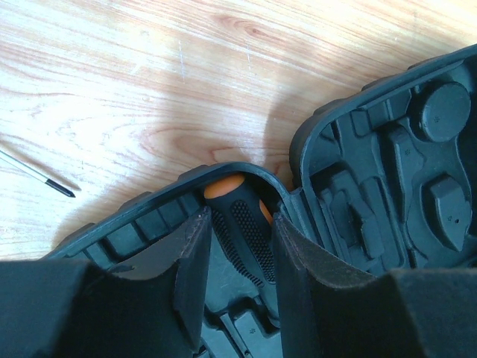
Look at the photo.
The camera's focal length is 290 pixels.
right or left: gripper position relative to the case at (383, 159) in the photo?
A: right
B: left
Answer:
B
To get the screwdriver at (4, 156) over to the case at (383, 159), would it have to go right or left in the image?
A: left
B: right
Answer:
B
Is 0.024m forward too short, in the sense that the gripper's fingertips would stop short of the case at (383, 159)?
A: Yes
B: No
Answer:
A
